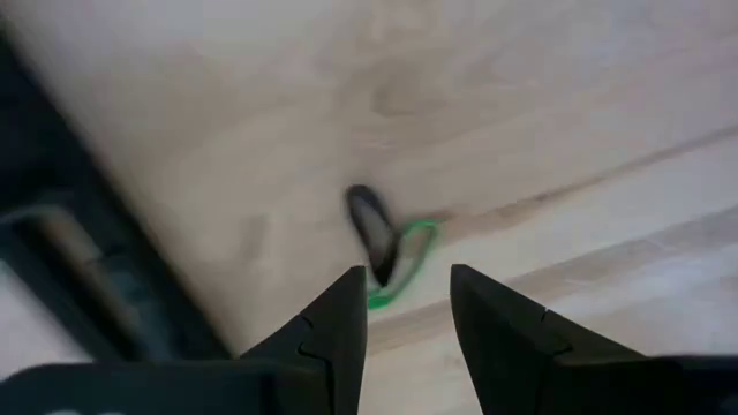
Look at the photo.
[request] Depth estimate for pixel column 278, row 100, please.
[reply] Around 19.1 cm.
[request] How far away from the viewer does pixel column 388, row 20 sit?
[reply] Around 17.8 cm.
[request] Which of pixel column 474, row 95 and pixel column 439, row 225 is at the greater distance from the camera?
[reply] Pixel column 439, row 225.
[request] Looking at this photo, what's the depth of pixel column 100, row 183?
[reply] Around 19.7 cm.
